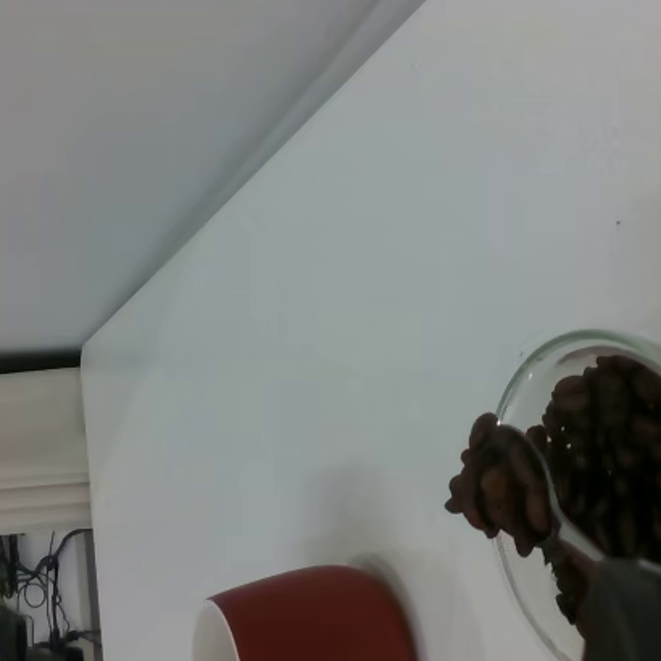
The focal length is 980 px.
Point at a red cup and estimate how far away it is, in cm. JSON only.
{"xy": [305, 656], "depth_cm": 41.5}
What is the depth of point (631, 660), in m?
0.10
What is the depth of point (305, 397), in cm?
54.4
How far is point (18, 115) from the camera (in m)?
0.53
